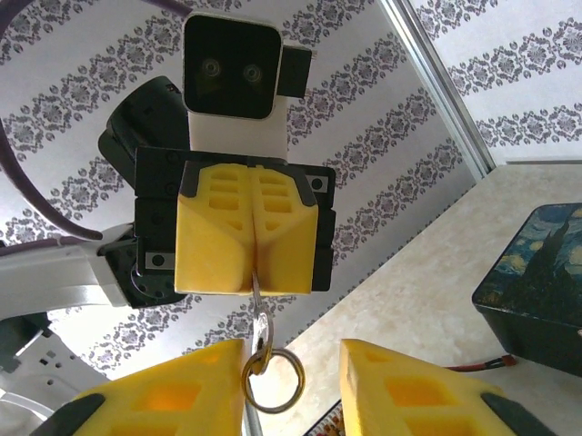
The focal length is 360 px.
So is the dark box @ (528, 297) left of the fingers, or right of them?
right
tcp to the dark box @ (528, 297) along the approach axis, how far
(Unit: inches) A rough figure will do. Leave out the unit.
9
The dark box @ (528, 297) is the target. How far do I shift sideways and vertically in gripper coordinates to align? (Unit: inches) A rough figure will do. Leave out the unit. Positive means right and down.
10, 6
